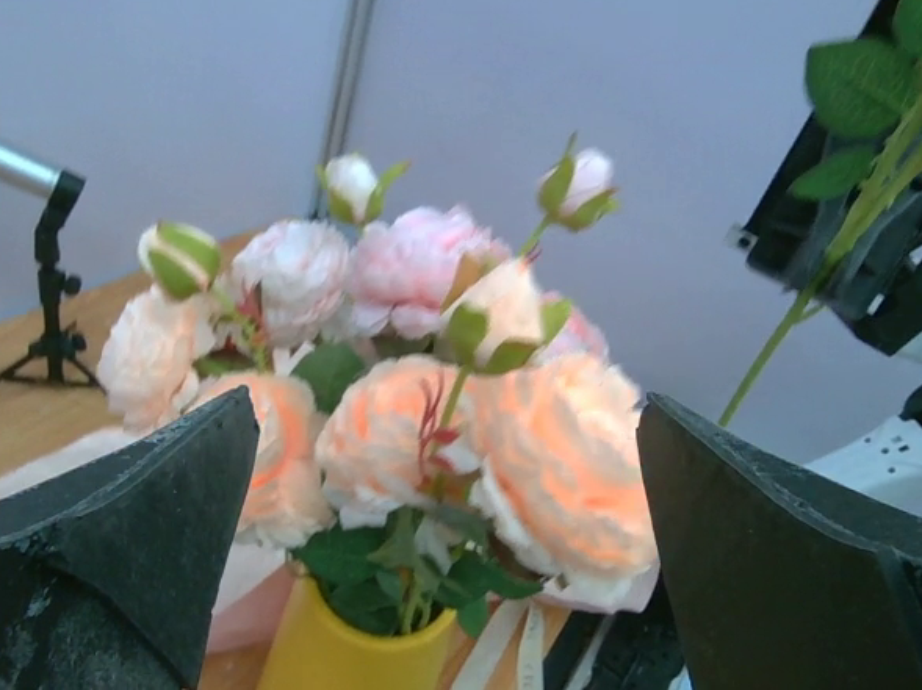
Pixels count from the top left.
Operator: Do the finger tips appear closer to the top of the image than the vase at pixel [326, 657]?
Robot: Yes.
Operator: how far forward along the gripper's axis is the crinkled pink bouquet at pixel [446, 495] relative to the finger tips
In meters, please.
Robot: Still 0.009 meters.
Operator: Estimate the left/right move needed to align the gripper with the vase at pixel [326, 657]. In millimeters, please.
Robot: Estimate: 63 millimeters to the left.
